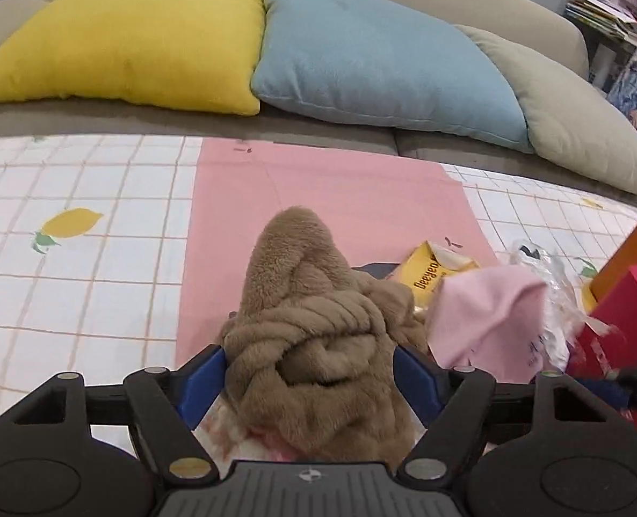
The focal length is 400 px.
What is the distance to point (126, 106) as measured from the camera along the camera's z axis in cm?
44.7

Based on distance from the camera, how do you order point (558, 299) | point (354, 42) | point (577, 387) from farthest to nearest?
1. point (354, 42)
2. point (558, 299)
3. point (577, 387)

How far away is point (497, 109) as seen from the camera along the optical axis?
1.708 ft

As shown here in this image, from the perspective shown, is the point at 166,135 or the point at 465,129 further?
the point at 465,129

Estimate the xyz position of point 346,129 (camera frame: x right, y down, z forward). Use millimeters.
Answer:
(38, -173, 516)

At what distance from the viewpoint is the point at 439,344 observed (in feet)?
0.709

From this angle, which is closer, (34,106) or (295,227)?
(295,227)

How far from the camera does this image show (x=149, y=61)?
40.3cm

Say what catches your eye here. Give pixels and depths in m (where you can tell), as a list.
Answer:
- lemon-print checked mat (13, 247): 0.263 m
- yellow packet (437, 269)

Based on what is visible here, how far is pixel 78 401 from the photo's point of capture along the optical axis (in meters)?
0.075

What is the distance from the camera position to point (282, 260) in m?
0.165

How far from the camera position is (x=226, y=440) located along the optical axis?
174 mm

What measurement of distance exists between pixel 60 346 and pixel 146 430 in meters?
0.204

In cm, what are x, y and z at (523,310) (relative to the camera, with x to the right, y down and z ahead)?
(13.4, 3.4, 23.5)

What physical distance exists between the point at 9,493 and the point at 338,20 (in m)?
0.620

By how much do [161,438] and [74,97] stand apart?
54.4 cm

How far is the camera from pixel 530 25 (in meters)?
1.041

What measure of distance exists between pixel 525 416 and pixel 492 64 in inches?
27.15
